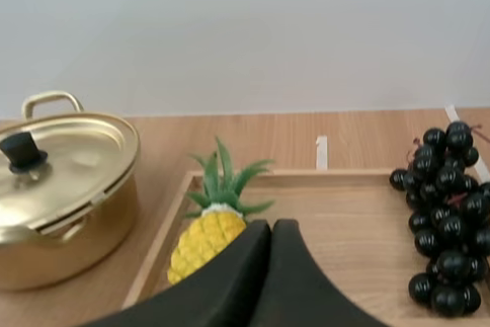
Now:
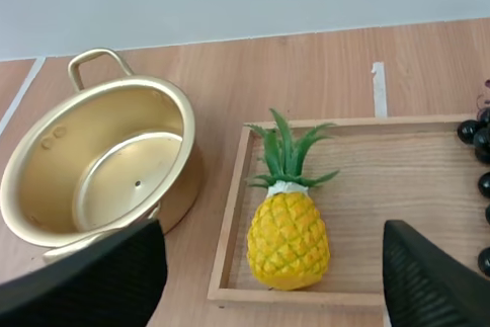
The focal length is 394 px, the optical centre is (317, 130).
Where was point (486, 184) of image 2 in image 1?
[416, 221]
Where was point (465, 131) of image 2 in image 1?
[396, 178]
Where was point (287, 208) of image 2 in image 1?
[218, 220]
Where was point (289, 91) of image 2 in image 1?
[236, 155]
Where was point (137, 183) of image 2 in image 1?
hidden
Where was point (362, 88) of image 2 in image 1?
[306, 155]
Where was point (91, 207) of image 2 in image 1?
hidden
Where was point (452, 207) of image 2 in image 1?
[384, 247]
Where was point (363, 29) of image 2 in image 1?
[311, 113]
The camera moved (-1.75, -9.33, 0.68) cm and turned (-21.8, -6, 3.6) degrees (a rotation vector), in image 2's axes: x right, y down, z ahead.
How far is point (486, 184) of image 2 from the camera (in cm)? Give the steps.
In image 1: (416, 221)
Lens distortion: small
Without the rotation = (416, 221) rotated by (21.8, 6, -3.6) degrees = (461, 62)
Disparity in y = 62 - 184 = -122 px
Pixels from centre = 62 - 130 = -68 px
Depth = (focal length * move down - pixels from centre * move ahead) / disparity = (394 * (-9.33) - (-68) * 0.68) / (-122) = (-3676.02 - (-46.24)) / (-122) = -3629.78 / (-122) = 29.8 cm
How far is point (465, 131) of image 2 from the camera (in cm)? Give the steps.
In image 1: (396, 178)
Lens distortion: small
Without the rotation = (396, 178) rotated by (21.8, 6, -3.6) degrees = (442, 18)
Disparity in y = 18 - 131 = -113 px
Pixels from centre = 18 - 130 = -112 px
Depth = (focal length * move down - pixels from centre * move ahead) / disparity = (394 * (-9.33) - (-112) * 0.68) / (-113) = (-3676.02 - (-76.16)) / (-113) = -3599.86 / (-113) = 31.9 cm
